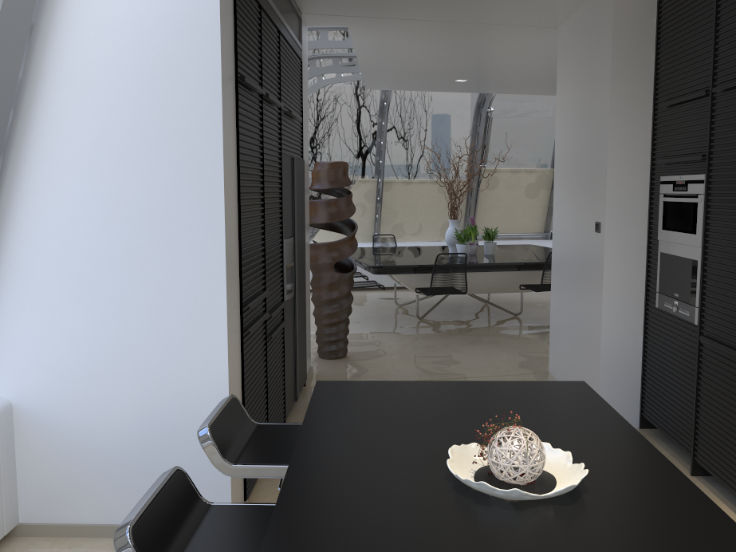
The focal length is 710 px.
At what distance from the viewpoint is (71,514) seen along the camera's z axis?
3.25 meters

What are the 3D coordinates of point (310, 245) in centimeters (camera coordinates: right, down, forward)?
(-52, -28, 643)

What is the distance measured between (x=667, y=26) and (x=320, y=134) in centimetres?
699

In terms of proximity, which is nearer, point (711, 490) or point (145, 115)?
point (145, 115)

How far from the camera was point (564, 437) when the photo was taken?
2045 mm

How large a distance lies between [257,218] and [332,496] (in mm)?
2307

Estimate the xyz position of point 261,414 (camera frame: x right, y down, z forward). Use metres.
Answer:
(-0.58, 0.75, 3.85)

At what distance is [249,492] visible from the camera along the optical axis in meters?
3.58

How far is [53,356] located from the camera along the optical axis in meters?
3.16

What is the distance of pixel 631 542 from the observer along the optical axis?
1.44 meters

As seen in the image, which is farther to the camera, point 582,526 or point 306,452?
point 306,452

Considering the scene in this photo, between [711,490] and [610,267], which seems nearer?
[711,490]

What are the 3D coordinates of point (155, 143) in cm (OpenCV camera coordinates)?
(-91, -57, 303)

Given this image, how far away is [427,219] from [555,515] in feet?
33.2

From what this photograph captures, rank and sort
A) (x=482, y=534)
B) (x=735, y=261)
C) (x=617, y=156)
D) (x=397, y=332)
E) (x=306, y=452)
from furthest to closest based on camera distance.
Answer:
(x=397, y=332) > (x=617, y=156) > (x=735, y=261) > (x=306, y=452) > (x=482, y=534)

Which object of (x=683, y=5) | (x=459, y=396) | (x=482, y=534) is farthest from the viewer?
(x=683, y=5)

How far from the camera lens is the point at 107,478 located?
322cm

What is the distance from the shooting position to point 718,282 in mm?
3574

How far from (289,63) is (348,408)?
3.11 m

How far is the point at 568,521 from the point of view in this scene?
5.02 ft

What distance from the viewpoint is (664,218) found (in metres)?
4.24

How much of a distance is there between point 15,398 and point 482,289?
6.07m

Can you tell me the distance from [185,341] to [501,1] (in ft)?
11.1
